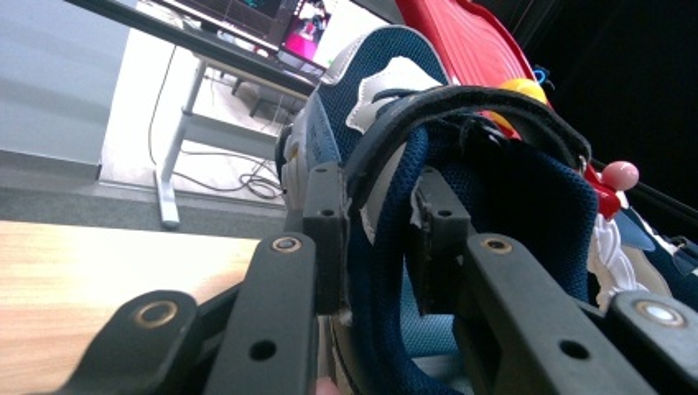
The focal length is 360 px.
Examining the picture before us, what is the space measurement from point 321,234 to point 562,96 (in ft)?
5.553

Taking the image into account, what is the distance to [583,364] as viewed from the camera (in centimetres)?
4.8

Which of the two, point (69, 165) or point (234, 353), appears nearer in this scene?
point (234, 353)

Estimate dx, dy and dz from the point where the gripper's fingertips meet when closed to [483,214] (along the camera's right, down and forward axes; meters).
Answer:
(0.048, 0.011, 0.033)

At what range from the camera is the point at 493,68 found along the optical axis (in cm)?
41.0

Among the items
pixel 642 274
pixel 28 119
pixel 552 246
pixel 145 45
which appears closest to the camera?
pixel 552 246

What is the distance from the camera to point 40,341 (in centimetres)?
30.3

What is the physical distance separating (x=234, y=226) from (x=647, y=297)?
5.846 ft

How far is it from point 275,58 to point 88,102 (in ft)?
2.667

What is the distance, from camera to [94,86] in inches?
52.99

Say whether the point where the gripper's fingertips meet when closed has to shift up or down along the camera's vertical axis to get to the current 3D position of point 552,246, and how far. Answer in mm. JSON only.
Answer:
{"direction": "down", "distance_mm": 20}

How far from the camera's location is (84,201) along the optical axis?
1.389 meters

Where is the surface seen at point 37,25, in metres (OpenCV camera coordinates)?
(-1.028, -0.568, 1.173)

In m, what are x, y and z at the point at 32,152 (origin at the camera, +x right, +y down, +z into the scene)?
(-1.214, -0.174, 1.360)

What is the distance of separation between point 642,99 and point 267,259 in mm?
1593

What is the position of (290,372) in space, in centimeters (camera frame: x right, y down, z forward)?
(-0.8, 2.4, 4.9)

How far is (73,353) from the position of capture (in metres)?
0.306

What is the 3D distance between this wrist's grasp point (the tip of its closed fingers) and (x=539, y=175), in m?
0.055

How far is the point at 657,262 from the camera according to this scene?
1.255 ft

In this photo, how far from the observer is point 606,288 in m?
0.395

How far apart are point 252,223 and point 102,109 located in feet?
2.632

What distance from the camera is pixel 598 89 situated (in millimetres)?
1351

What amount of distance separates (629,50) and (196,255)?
1584 millimetres

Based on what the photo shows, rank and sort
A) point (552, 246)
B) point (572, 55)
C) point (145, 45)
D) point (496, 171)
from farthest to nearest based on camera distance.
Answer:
point (145, 45), point (572, 55), point (496, 171), point (552, 246)

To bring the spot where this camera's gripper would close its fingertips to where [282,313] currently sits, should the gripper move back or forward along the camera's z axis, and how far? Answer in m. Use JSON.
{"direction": "back", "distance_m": 0.049}

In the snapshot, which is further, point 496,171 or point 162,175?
point 162,175

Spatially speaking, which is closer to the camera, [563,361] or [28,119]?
[563,361]
